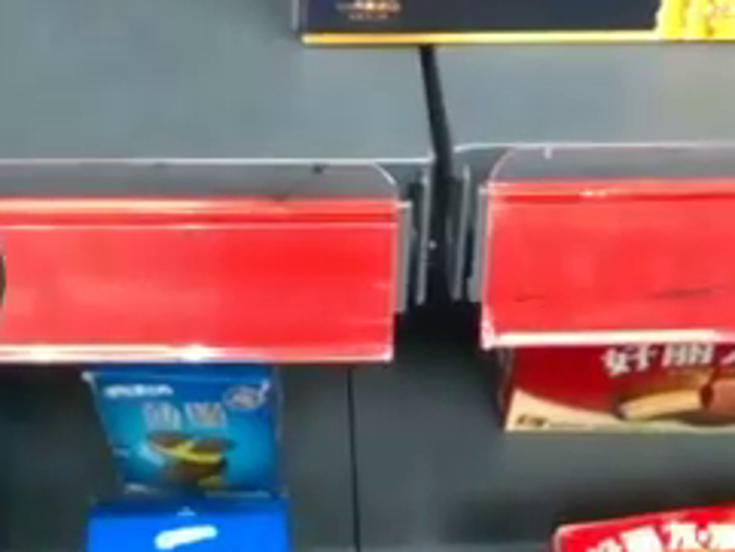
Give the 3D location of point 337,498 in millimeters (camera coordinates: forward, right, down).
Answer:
(604, -20, 135)

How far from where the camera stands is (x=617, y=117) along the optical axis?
0.25 meters

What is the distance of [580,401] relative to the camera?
2.055ft

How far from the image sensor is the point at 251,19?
26.6 cm

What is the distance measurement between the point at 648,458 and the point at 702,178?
418mm

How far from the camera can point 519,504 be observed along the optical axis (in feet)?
1.99

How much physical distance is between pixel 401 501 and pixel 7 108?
41.9 centimetres

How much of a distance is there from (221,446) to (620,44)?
0.36m

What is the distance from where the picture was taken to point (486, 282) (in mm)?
253

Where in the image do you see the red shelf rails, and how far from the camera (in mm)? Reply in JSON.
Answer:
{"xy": [111, 263], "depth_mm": 234}

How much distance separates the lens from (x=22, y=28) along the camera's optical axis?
261 mm

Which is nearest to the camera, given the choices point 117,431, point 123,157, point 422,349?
point 123,157

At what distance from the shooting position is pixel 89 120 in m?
0.24

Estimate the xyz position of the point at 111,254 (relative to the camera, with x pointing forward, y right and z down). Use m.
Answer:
(0.233, -0.061, -0.005)

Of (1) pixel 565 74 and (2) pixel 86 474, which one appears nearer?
(1) pixel 565 74

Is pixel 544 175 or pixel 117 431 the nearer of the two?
pixel 544 175

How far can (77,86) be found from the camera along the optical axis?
9.74 inches

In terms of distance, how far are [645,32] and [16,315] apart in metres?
0.17
